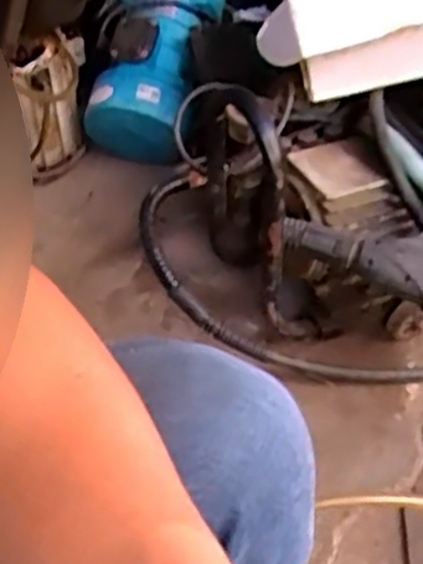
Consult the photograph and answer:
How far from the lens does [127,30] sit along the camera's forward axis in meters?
1.087

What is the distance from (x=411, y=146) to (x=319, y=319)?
208 millimetres

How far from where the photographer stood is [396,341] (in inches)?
36.37

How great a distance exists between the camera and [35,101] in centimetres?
109.1

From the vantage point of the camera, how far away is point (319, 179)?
85.8 cm

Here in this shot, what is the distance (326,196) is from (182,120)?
0.884 feet

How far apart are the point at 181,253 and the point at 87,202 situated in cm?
20.7

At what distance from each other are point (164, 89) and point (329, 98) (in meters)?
0.276

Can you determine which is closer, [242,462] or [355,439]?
[242,462]

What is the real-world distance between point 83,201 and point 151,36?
0.817ft

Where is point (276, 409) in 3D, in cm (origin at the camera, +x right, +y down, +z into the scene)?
(2.9, 5.7, 36.1)

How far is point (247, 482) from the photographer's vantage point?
339 mm

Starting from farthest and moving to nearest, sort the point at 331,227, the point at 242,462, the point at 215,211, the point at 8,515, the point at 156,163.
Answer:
the point at 156,163 > the point at 215,211 > the point at 331,227 > the point at 242,462 > the point at 8,515

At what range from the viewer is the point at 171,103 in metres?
1.107

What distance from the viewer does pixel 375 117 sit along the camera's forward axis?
2.948 feet

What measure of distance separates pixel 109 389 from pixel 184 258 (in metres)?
0.757

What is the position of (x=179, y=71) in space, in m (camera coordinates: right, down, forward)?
(-0.047, -0.301, 1.164)

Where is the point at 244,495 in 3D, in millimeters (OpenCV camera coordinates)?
(14, 90, 339)

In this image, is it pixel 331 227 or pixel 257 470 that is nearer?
pixel 257 470

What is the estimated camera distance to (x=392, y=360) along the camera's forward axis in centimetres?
91.0

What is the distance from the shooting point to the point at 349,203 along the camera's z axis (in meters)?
0.834

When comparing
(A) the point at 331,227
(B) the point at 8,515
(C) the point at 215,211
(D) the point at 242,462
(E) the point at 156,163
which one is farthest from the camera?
(E) the point at 156,163

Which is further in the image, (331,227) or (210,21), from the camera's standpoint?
(210,21)
